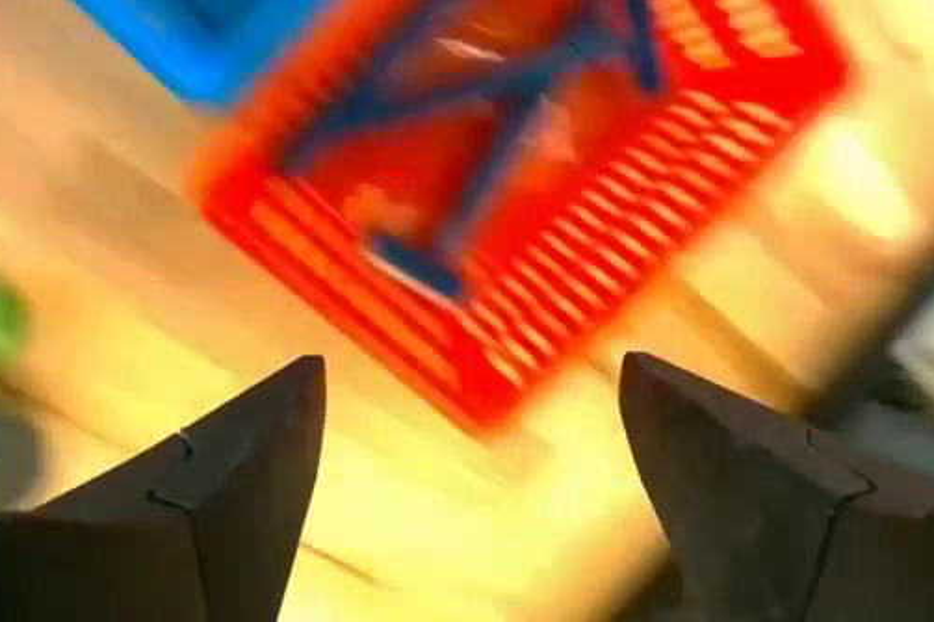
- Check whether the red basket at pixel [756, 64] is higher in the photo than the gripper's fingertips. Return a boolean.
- true
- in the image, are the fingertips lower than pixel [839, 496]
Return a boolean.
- false
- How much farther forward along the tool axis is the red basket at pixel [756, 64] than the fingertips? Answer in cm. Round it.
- 10 centimeters
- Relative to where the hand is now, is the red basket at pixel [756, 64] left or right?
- right
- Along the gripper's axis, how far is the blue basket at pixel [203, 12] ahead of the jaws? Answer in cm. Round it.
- 10 centimeters
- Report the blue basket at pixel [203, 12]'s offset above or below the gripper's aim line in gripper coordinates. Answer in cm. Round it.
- 7 centimeters up
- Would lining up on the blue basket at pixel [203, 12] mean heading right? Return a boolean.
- false
